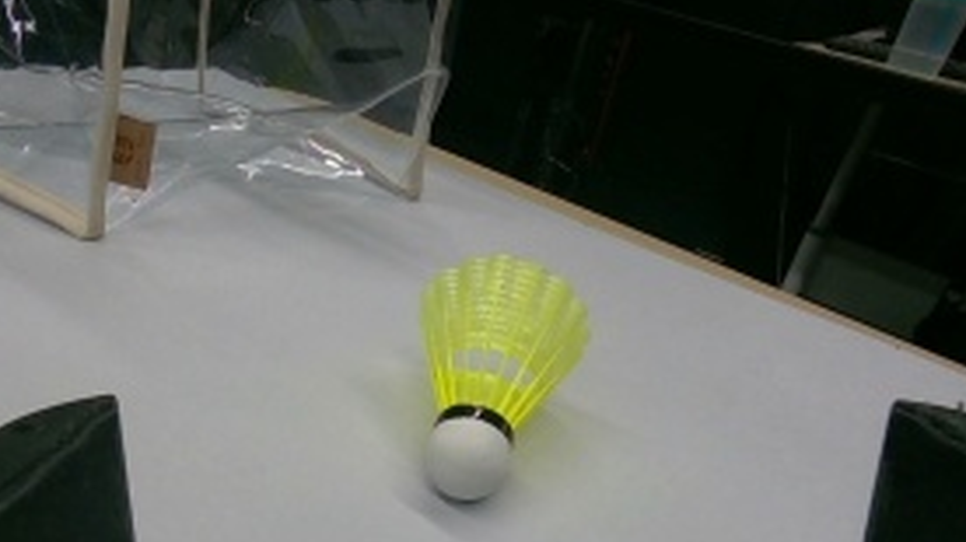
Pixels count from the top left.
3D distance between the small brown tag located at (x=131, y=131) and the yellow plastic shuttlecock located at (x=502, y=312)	200 millimeters.
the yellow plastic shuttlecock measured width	46 millimeters.
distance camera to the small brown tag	342 millimeters.
